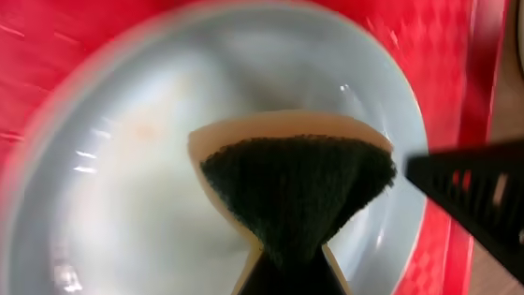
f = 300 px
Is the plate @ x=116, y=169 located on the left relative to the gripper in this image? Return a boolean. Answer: true
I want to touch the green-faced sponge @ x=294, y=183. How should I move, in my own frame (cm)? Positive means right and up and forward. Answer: [0.1, 3.0, -0.4]
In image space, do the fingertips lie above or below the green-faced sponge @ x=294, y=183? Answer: below
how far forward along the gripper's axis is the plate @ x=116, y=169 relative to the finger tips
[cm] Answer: 2.2
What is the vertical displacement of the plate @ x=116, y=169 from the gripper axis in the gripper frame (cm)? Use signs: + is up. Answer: 1.9
